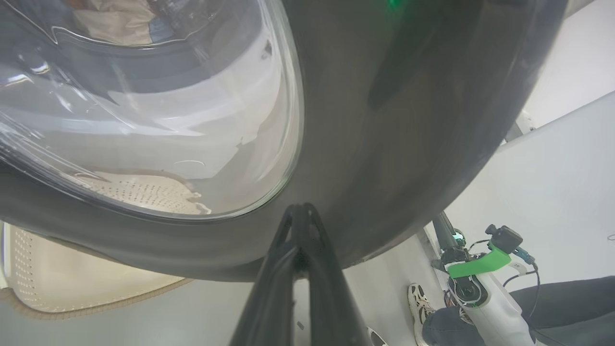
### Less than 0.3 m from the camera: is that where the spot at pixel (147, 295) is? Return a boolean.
false

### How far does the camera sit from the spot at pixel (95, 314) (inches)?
The range from the camera to the spot at pixel (95, 314) is 16.4 in.

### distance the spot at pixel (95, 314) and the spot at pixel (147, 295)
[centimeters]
From the spot at pixel (95, 314) to the spot at pixel (147, 295) it is 9.0 cm.

